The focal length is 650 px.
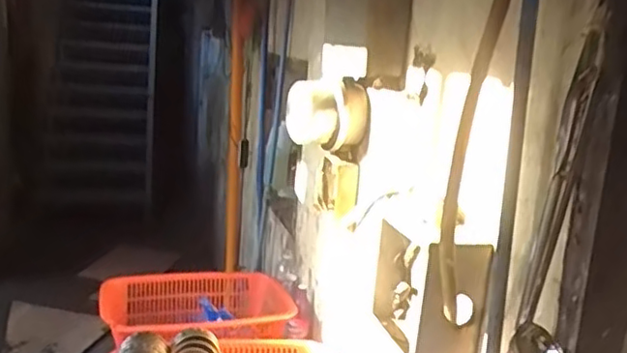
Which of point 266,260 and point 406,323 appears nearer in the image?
point 406,323

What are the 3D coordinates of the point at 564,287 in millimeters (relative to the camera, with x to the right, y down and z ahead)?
(296, 131, 768)

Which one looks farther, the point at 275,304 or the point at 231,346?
the point at 275,304

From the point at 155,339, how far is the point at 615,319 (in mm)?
987

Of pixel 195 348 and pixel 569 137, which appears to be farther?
pixel 195 348

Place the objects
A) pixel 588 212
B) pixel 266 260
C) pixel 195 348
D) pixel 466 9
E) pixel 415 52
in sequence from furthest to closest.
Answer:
pixel 266 260
pixel 195 348
pixel 415 52
pixel 466 9
pixel 588 212

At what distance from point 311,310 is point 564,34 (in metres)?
1.201

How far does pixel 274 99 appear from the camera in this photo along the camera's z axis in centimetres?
254.1

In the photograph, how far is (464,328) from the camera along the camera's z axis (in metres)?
0.951

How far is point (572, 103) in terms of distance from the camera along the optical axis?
0.751 metres

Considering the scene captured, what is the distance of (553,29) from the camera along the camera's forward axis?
0.827 m

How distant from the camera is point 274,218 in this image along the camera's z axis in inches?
97.44

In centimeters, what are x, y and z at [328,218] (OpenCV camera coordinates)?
(3.6, 10.2, 158.2)

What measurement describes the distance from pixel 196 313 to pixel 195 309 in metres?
0.013

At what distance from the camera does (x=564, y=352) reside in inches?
29.84

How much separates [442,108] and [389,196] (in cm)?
28.2

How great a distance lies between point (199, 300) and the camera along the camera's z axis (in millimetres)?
2027

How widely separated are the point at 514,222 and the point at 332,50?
0.730 m

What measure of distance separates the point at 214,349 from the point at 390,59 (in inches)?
29.77

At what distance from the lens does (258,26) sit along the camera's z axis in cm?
282.3

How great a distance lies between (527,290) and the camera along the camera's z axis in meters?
0.818

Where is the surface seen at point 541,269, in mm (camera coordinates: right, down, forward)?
(282, 115, 805)

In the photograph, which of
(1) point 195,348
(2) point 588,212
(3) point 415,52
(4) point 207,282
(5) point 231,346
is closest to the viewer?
(2) point 588,212
